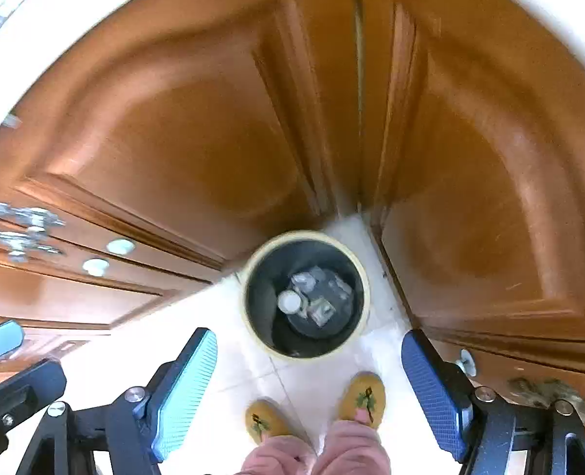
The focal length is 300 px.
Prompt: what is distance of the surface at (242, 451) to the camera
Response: 0.679 meters

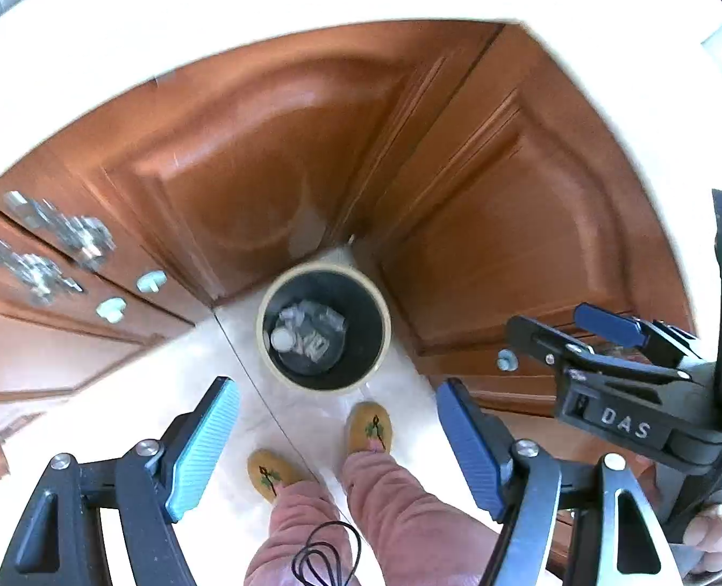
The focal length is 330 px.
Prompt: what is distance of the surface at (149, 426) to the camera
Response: 0.662 meters

